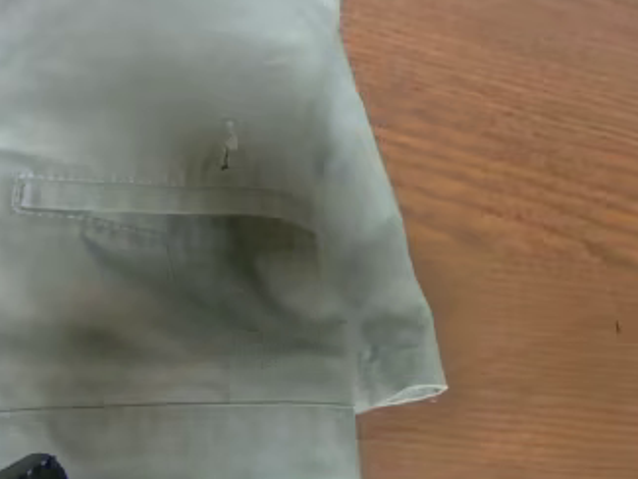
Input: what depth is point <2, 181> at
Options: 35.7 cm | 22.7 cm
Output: 22.7 cm
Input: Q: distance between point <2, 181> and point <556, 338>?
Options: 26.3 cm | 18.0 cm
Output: 26.3 cm
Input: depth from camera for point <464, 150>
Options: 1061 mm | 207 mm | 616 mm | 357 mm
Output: 357 mm
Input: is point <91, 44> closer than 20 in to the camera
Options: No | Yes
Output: Yes
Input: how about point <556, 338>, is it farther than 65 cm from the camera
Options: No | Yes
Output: No
